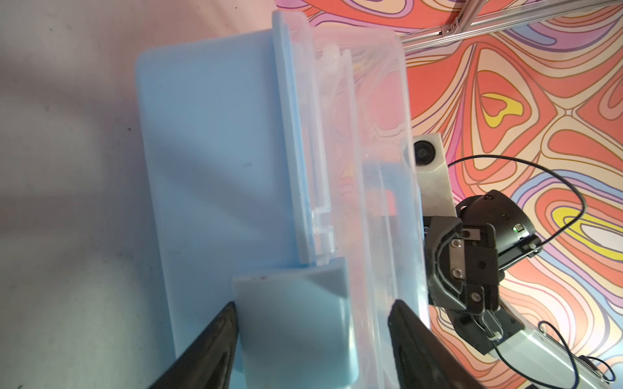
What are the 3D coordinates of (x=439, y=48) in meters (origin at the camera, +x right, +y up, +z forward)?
(0.371, 0.396, 0.643)

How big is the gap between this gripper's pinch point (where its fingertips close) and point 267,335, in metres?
0.020

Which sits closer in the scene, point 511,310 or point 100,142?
point 100,142

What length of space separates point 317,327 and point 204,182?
73mm

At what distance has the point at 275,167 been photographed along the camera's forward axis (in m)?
0.092

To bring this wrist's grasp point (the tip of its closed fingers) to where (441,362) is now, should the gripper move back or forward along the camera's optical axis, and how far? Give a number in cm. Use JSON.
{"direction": "back", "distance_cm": 3.3}

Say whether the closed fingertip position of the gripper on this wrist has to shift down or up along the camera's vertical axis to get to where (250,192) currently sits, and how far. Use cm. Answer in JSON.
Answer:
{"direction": "up", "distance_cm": 5.0}

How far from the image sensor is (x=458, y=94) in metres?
0.628

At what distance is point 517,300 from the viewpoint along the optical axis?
589mm

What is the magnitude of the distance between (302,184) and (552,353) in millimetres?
384

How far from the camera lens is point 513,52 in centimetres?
60.1

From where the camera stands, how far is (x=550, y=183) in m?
0.574

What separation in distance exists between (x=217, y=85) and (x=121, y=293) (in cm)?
11.0

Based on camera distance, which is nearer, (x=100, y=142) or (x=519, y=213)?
(x=100, y=142)

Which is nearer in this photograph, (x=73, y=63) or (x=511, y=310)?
(x=73, y=63)

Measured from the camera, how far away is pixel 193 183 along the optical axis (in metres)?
0.095

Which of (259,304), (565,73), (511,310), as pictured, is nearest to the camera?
(259,304)

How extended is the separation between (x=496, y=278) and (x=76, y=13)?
0.995 feet

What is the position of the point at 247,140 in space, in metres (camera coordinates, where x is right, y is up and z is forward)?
(-0.028, 0.020, 0.093)

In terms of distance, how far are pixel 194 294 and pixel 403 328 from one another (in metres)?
0.088

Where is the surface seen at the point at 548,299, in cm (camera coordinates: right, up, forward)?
(61.8, -26.8, 57.3)

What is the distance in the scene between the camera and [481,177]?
24.01 inches

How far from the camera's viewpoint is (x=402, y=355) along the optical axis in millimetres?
77

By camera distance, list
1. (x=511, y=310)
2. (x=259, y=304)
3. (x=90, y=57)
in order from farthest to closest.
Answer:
(x=511, y=310), (x=90, y=57), (x=259, y=304)

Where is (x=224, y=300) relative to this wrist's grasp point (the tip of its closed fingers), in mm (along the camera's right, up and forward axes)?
(-39, 5, 3)

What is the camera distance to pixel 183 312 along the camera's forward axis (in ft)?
0.328

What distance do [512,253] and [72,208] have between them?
1.166 feet
